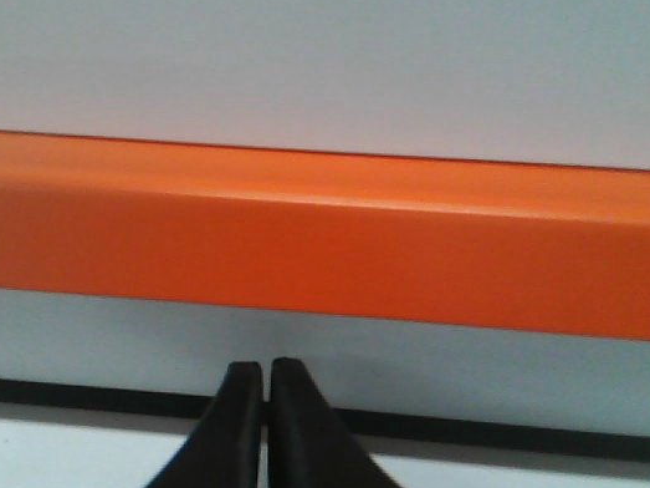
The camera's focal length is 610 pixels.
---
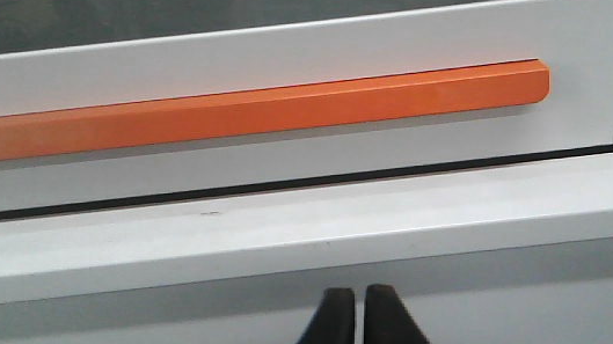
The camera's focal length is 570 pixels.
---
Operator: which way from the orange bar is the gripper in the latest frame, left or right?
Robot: right
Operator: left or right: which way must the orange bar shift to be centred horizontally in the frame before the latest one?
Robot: left
